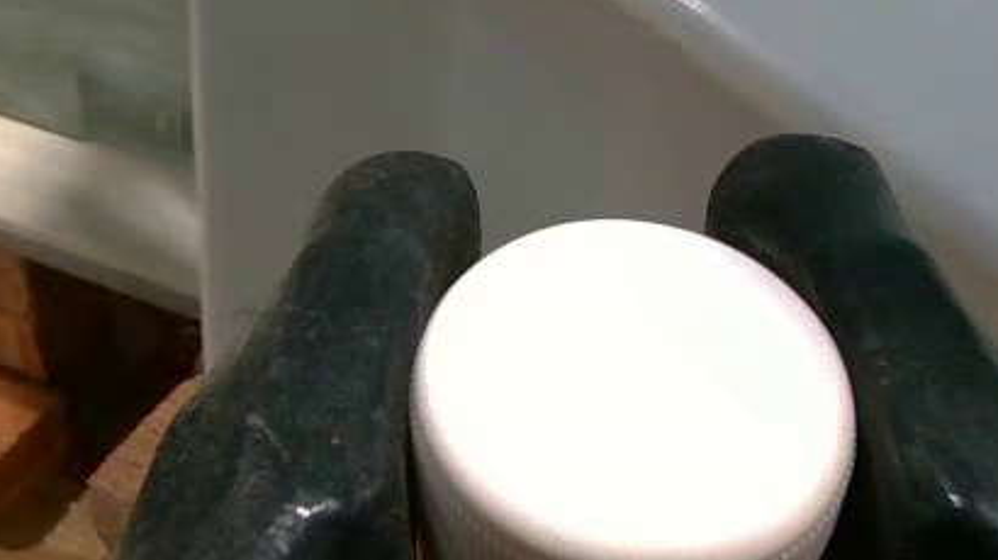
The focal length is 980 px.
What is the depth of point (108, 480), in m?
0.545
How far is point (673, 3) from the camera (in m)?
0.143
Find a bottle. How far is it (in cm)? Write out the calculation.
Pixel: (626, 480)
Edges: (413, 392), (831, 531)
Size in the image = sqrt((831 - 413)**2 + (531 - 392)**2) = 441 px
Actual size ~ 2.7 cm
Depth = focal length * actual size / size in the image = 980 * 2.7 / 441 = 6.0 cm
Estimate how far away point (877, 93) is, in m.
0.127
